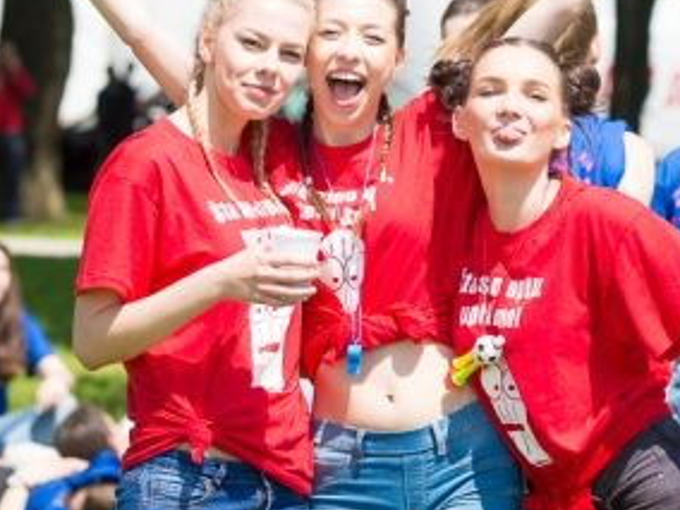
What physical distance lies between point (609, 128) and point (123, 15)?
105cm

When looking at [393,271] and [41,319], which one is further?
[41,319]

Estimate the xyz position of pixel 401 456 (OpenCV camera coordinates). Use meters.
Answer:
(0.11, 0.37, 5.31)

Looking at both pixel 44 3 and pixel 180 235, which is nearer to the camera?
pixel 180 235

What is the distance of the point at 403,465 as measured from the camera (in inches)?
209

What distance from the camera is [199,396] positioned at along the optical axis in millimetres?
5184

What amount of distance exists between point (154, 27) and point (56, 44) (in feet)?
88.3

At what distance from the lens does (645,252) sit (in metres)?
5.30

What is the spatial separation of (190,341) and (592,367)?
2.53ft

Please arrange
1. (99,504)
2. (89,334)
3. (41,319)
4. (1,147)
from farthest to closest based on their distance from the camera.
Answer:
(1,147) > (41,319) > (99,504) > (89,334)

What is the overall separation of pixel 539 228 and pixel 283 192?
1.58 ft

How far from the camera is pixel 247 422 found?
5.17 metres

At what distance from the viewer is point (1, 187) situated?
30.2 m

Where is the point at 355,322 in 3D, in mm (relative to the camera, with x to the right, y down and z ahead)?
(29, 124, 5334)

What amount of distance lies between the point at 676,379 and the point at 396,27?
1371 mm

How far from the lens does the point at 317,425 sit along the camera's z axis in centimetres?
536

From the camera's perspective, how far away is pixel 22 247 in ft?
81.9

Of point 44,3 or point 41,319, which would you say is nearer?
point 41,319

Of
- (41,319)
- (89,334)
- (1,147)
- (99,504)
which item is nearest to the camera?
(89,334)

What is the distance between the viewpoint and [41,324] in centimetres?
1805

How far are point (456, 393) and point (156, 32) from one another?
3.16 ft

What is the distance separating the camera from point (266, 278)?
4709 mm

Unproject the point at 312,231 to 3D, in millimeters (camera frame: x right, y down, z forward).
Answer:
(-48, -42, 5018)
